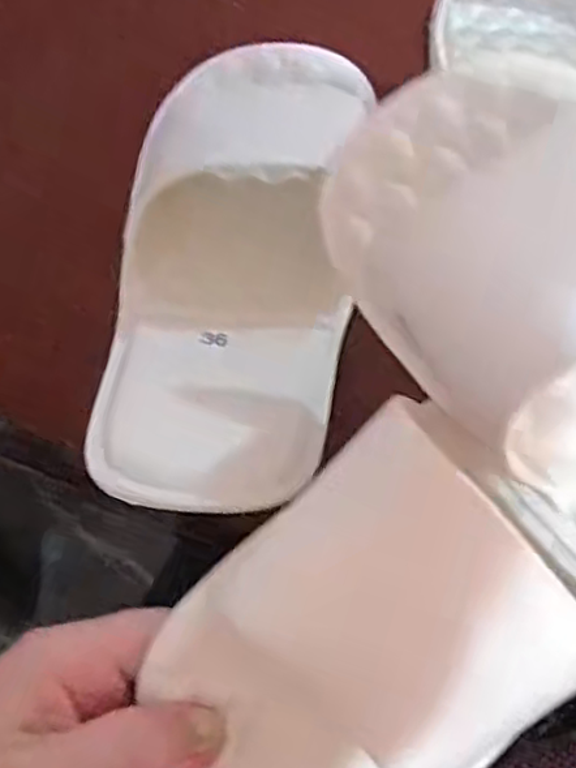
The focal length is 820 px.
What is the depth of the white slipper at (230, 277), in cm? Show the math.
Edges: (281, 41), (191, 512)
Real span across the line of sight ~ 19.1 cm
Span in the image = sqrt((281 - 191)**2 + (512 - 41)**2) = 480 px
Depth = focal length * real span / span in the image = 820 * 19.1 / 480 = 32.6 cm
